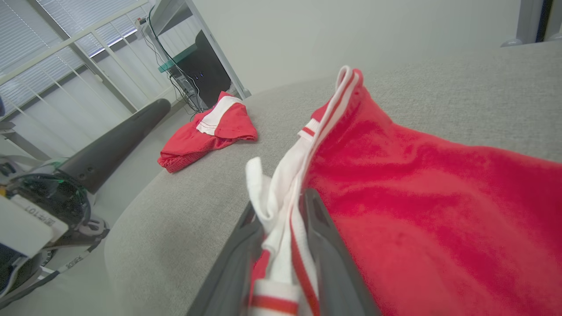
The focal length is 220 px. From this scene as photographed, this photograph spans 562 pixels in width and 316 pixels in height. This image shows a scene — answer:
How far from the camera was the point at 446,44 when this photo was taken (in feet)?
1.626

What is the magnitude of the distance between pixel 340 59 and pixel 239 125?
51.0 cm

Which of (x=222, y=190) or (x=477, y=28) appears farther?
(x=477, y=28)

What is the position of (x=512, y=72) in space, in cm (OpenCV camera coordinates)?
(22.3, -9.9, 19.5)

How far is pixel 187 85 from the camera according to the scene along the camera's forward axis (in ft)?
5.918

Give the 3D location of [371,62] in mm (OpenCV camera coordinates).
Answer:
(269, -334, 632)

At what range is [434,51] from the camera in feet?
1.708

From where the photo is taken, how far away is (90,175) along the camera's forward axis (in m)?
0.125

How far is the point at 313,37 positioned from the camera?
0.683 meters

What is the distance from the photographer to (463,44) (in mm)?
477

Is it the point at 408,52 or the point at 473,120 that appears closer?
the point at 473,120

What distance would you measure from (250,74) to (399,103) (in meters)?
0.856

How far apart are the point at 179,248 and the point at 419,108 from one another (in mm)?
303

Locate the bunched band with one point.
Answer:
(281,193)

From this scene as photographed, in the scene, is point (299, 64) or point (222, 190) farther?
point (299, 64)

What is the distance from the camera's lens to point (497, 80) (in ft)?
0.640

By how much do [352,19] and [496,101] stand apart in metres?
0.545

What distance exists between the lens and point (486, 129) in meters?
0.159
